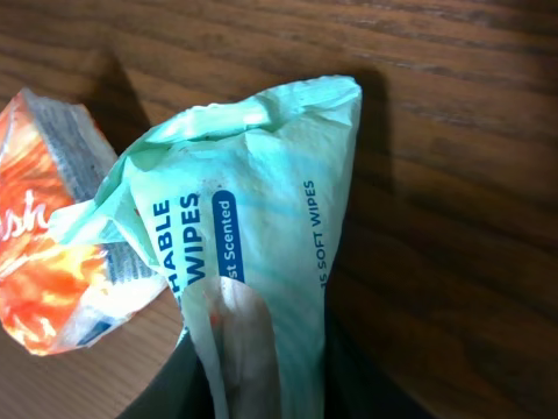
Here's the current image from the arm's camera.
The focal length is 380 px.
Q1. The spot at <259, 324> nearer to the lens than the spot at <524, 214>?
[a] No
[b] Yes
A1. b

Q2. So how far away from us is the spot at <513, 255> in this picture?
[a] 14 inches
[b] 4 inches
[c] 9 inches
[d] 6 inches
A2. b

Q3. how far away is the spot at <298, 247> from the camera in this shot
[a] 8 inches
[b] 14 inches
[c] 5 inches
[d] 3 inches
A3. d

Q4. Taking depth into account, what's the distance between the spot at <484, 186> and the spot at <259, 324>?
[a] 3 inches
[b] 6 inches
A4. a

